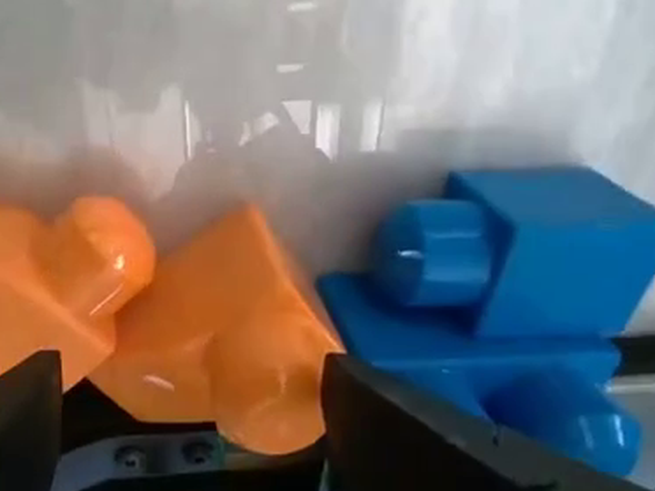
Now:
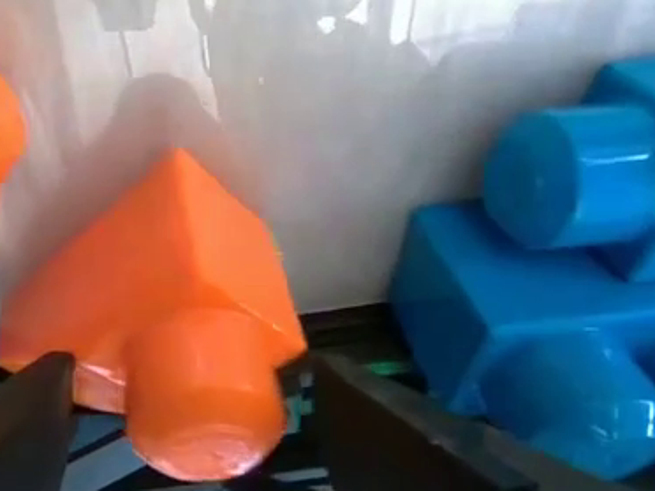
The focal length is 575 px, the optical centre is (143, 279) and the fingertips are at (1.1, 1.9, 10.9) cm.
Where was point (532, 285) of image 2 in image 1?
[403, 336]
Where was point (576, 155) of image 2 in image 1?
[423, 230]
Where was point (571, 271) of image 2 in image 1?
[434, 328]
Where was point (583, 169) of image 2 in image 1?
[428, 241]
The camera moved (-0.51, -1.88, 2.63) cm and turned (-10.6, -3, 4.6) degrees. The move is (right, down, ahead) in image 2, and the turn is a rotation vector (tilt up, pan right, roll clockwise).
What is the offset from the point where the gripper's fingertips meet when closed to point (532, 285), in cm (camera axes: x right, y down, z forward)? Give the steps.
In image 1: (403, 336)
Lens distortion: small
With the camera's turn undone = (403, 336) rotated by (10.6, 3, -4.6) degrees = (440, 207)
Disparity in x = 440 − 532 = -92 px
Pixels from centre = 440 − 143 = 297 px
Depth = (focal length × move right − pixels from centre × move ahead) ÷ disparity = (575 × (-0.51) − 297 × 2.63) ÷ (-92) = (-293.25 − 781.11) ÷ (-92) = -1074.36 ÷ (-92) = 11.7 cm
Right of the camera = (x − centre x) × depth ÷ focal length = (532 − 143) × 11.7 ÷ 575 = 7.9 cm
Down from the camera = (y − centre y) × depth ÷ focal length = (285 − 279) × 11.7 ÷ 575 = 0.1 cm
Offset = (right, down, depth) − fingertips = (7.9, 0.1, 11.7) − (1.1, 1.9, 10.9) = (6.8, -1.8, 0.8) cm
Between the fingers? no
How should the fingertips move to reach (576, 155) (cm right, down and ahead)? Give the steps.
In image 1: (423, 230)
Lens distortion: small
With the camera's turn undone = (423, 230) rotated by (10.6, 3, -4.6) degrees = (463, 91)
Disparity in x = 463 − 576 = -113 px
Pixels from centre = 463 − 143 = 320 px
Depth = (focal length × move right − pixels from centre × move ahead) ÷ disparity = (575 × (-0.51) − 320 × 2.63) ÷ (-113) = (-293.25 − 841.6) ÷ (-113) = -1134.85 ÷ (-113) = 10.0 cm
Right of the camera = (x − centre x) × depth ÷ focal length = (576 − 143) × 10.0 ÷ 575 = 7.5 cm
Down from the camera = (y − centre y) × depth ÷ focal length = (155 − 279) × 10.0 ÷ 575 = -2.2 cm
Offset = (right, down, depth) − fingertips = (7.5, -2.2, 10.0) − (1.1, 1.9, 10.9) = (6.4, -4.1, -0.9) cm
Between the fingers? no
